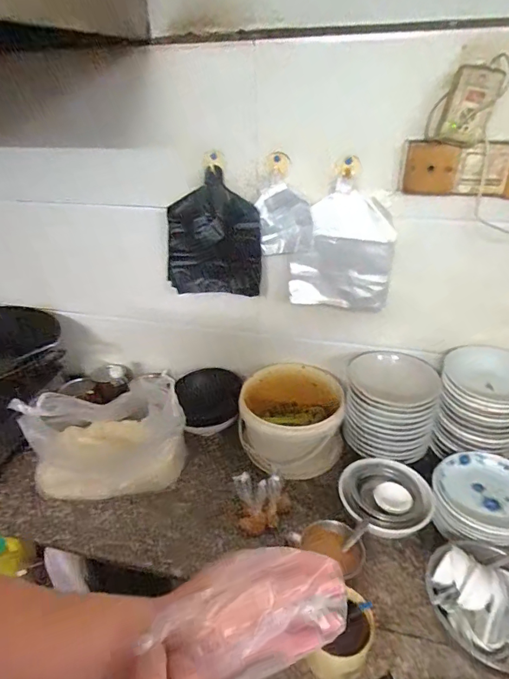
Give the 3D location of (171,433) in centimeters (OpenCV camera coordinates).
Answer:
(-16.2, 18.4, 82.1)

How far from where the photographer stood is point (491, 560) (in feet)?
2.28

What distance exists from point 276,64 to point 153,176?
1.438ft

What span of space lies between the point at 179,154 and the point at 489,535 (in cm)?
105.2

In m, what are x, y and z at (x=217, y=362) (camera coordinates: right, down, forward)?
(-0.097, 0.061, 1.113)

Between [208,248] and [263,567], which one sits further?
[208,248]

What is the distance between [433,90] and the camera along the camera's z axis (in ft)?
2.80

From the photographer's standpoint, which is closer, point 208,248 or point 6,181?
point 208,248

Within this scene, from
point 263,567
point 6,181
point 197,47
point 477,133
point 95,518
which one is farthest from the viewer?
point 6,181

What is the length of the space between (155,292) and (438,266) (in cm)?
64.9

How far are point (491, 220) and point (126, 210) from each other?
75.7 centimetres

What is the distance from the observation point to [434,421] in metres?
0.85

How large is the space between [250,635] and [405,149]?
76.3 cm

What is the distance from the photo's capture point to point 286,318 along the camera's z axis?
0.99m

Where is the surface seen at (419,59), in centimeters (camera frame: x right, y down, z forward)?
(31.5, -53.4, 79.8)

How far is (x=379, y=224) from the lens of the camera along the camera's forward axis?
801mm

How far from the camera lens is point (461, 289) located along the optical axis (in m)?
0.83

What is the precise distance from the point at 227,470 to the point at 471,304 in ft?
2.09

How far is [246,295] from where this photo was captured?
38.23 inches

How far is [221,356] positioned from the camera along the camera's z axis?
3.618 feet

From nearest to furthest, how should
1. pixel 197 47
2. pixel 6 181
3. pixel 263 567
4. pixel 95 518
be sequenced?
1. pixel 263 567
2. pixel 197 47
3. pixel 95 518
4. pixel 6 181

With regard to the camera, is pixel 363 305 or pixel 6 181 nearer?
pixel 363 305

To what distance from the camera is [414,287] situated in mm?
879
